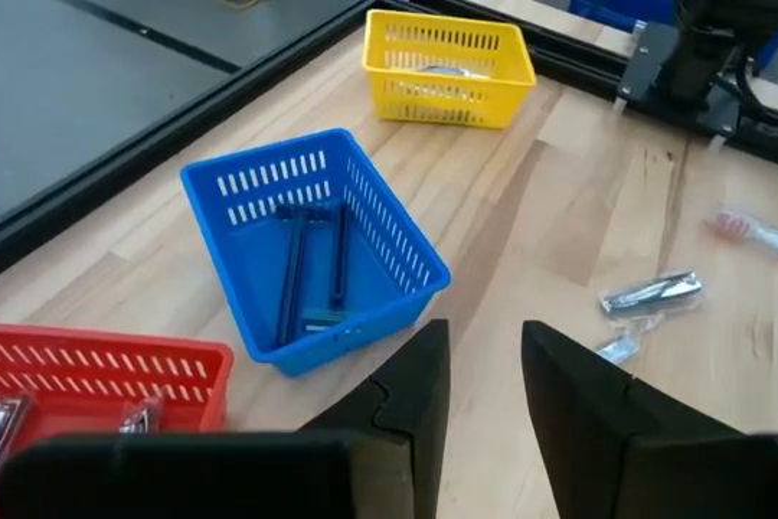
Sideways and up-down adjustment to point the claw at the red basket at (88,372) (mm)? Number only. Use signs: + is right and down.
[-191, +75]

Sideways and up-down adjustment to point the claw at the blue basket at (306,170) (mm)? Number only. Use signs: + is right and down.
[-112, -4]

The red basket at (88,372) — how far ahead of the fingertips along the approach axis (mm)? Number only.
103

What depth would a depth sensor at the camera report for the blue basket at (306,170) (mm)? Number only.
337

